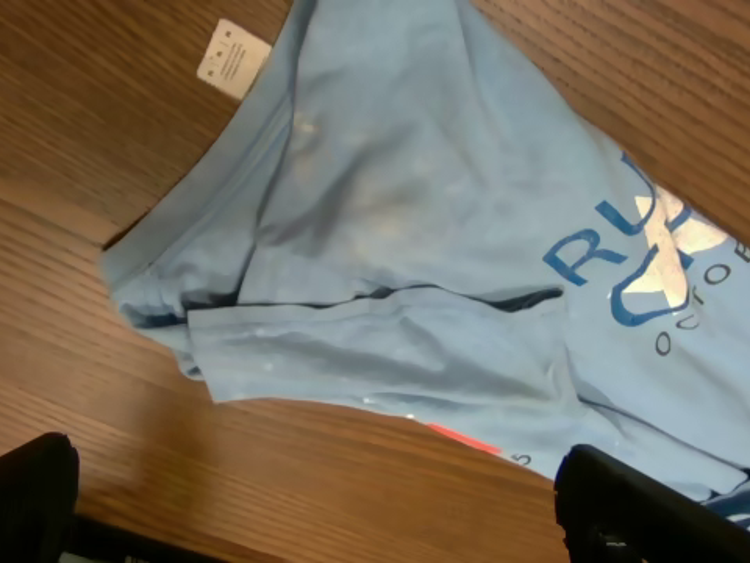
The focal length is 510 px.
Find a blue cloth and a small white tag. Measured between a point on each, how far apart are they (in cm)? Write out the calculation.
Blue cloth: pixel (407, 196), depth ~ 25.1 cm
Small white tag: pixel (236, 53), depth ~ 21.8 cm
Gap across the image ~ 9.7 cm
Depth gap = 25.1 - 21.8 = 3.3 cm
Distance = sqrt(gap across the image**2 + depth gap**2) = sqrt(9.7**2 + 3.3**2) = 10.2 cm
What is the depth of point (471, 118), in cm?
23.7
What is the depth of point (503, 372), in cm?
29.2
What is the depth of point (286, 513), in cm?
35.6
